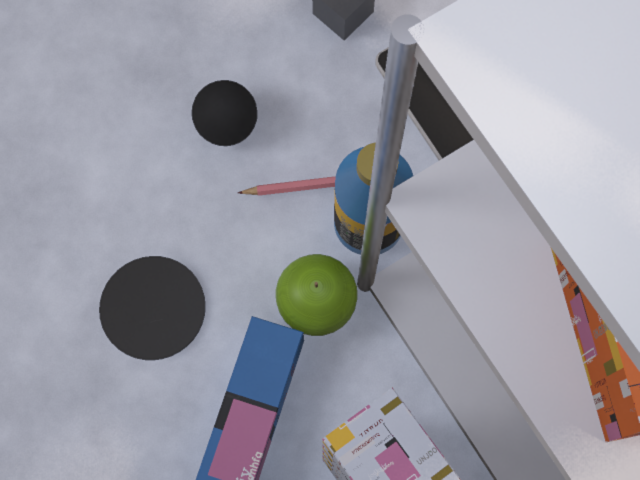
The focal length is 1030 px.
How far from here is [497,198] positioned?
2.129ft

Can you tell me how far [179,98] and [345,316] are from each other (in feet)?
0.845

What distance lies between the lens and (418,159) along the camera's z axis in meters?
0.909

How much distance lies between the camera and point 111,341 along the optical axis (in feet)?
2.827

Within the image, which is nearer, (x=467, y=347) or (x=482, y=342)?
(x=482, y=342)

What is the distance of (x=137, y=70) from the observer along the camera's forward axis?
0.933 meters

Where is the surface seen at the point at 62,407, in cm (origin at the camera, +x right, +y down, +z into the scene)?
(-21.2, 13.8, 85.1)

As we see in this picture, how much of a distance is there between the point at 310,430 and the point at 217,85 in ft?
0.978

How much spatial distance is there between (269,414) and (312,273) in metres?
0.115

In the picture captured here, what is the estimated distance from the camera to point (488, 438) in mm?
830

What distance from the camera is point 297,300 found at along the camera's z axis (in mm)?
816

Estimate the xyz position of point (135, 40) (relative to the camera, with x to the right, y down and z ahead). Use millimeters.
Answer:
(-168, -182, 941)

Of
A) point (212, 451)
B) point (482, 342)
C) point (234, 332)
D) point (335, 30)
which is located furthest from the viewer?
point (335, 30)

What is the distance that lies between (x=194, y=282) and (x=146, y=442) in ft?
0.452

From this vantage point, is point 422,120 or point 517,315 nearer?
point 517,315

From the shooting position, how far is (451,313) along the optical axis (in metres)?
0.858

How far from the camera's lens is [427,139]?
906mm

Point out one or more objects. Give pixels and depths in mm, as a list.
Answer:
- pencil (290, 186): 893 mm
- coaster (152, 308): 869 mm
